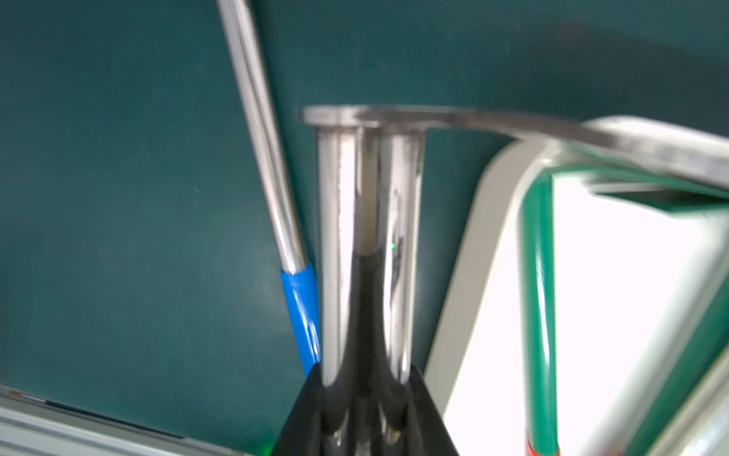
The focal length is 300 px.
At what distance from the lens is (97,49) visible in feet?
0.699

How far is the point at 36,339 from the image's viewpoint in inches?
10.79

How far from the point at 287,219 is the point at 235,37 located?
4.55 inches

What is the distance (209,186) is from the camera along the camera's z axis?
0.235 m

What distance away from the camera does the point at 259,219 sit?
24.0cm

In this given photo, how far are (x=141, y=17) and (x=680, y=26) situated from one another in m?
0.373

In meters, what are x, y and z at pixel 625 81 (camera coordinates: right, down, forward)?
(0.183, -0.096, 0.207)

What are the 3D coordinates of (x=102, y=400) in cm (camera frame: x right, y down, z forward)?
(-25.0, 15.4, 28.9)

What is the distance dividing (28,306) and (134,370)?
10.5 cm

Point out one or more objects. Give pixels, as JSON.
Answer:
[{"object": "small hoe", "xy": [338, 233]}]

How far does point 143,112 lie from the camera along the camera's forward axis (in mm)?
223

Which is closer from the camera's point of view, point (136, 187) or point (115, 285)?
point (136, 187)

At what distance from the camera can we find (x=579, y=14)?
0.648 feet

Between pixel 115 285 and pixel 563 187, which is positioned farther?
pixel 115 285

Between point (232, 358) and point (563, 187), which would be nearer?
point (563, 187)

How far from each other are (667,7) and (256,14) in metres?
0.278

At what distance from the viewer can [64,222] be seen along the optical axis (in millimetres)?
246

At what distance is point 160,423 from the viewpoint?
29.5cm
